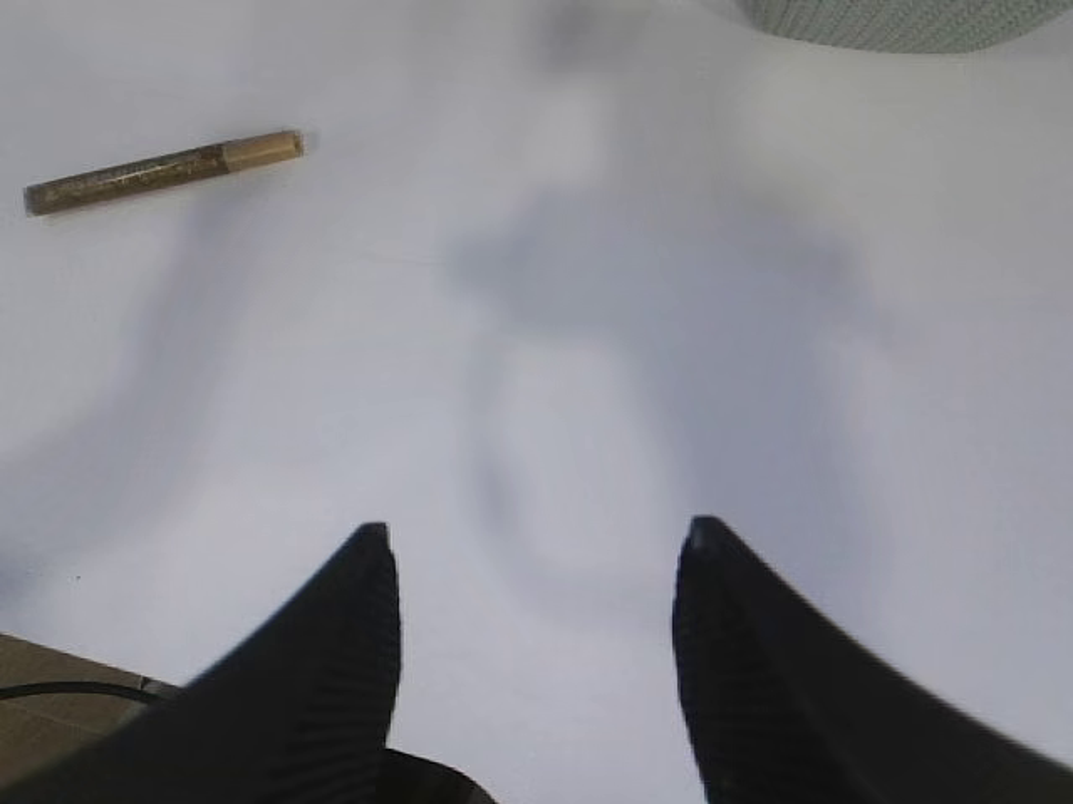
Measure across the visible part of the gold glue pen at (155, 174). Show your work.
Real span ≈ 13.0 cm
Opposite edges: (26, 204), (302, 141)
Apparent span = √((302 − 26)² + (204 − 141)²) = 283 px
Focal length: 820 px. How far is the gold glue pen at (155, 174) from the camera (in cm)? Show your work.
Depth = focal length × real span / apparent span = 820 × 13.0 / 283 = 37.7 cm
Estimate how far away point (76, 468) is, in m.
0.38
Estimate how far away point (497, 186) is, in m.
0.37
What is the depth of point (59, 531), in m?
0.38
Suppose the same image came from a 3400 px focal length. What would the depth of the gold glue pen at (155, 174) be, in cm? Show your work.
Depth = focal length × real span / apparent span = 3400 × 13.0 / 283 = 156.2 cm
